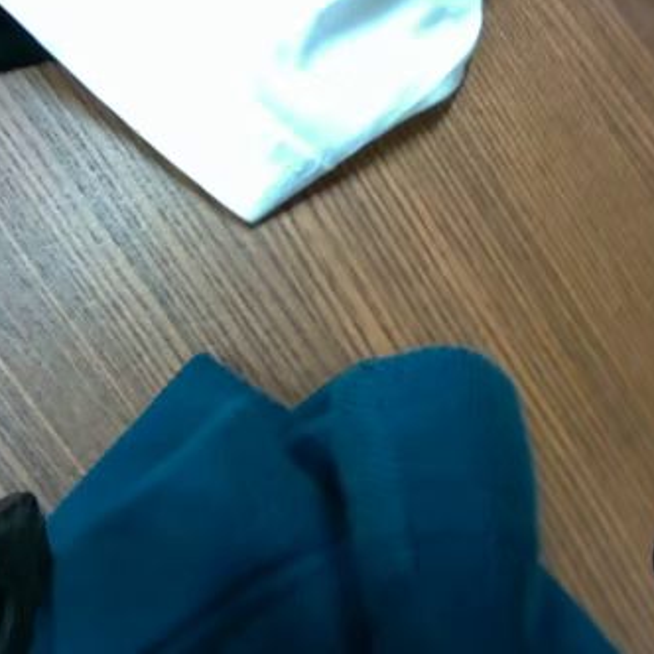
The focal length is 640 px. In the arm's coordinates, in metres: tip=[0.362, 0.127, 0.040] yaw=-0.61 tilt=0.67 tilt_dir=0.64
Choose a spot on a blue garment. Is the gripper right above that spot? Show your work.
Blue garment: at (270, 526)
Spot straight below the gripper: (298, 490)
Error right in the image ≈ -0.007 m
Error up in the image ≈ -0.007 m
Image right, in the arm's axes = (cos(yaw), sin(yaw)) = (cos(-0.61), sin(-0.61)) = (0.820, -0.573)
Image up, in the arm's axes = (-sin(yaw), cos(yaw)) = (0.573, 0.820)
Move = error right * image right + error up * image up = -0.007 * (0.820, -0.573) + (-0.007) * (0.573, 0.820) = (-0.010, -0.002) m
Target = tip + move = (0.362, 0.127) + (-0.010, -0.002) = (0.352, 0.125) m
Distance to move = sqrt((-0.010)^2 + (-0.002)^2) = 0.010 m
Lined up (within 0.02 m)? 0.010 < 0.02, so yes
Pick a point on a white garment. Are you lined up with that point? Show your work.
White garment: at (262, 52)
Spot straight below the gripper: (298, 490)
Error right in the image ≈ -0.014 m
Error up in the image ≈ 0.090 m
Image right, in the arm's axes = (cos(yaw), sin(yaw)) = (cos(-0.61), sin(-0.61)) = (0.820, -0.573)
Image up, in the arm's axes = (-sin(yaw), cos(yaw)) = (0.573, 0.820)
Move = error right * image right + error up * image up = -0.014 * (0.820, -0.573) + 0.090 * (0.573, 0.820) = (0.040, 0.082) m
Target = tip + move = (0.362, 0.127) + (0.040, 0.082) = (0.402, 0.209) m
Distance to move = sqrt(0.040^2 + 0.082^2) = 0.091 m
Lined up (within 0.02 m)? 0.091 >= 0.02, so no
